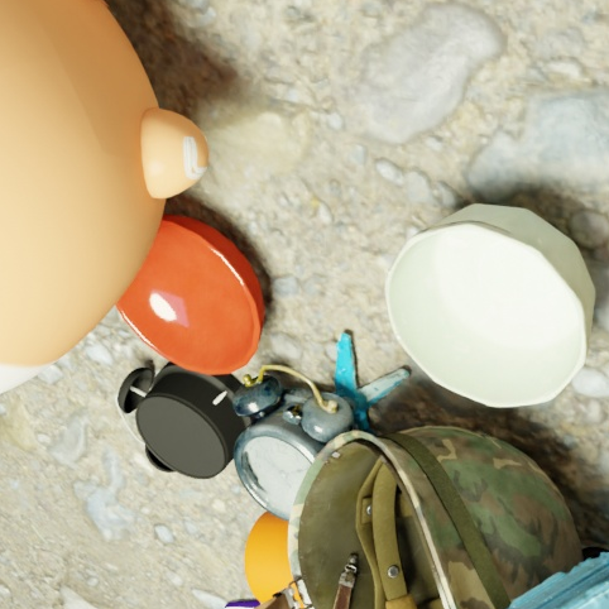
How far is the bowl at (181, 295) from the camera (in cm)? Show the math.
Opposite edges: (133, 277), (259, 345)
True size ≈ 9.5 cm
Apparent size = √((259 - 133)² + (345 - 277)²) = 143 px
Focal length ≈ 1160 px
Distance from the camera = focal length × true size / apparent size = 1160 × 9.5 / 143 = 77.1 cm
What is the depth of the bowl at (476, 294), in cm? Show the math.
Opposite edges: (386, 305), (594, 305)
True size ≈ 11.5 cm
Apparent size = 594 - 386 = 208 px
Distance from the camera = focal length × true size / apparent size = 1160 × 11.5 / 208 = 64.1 cm
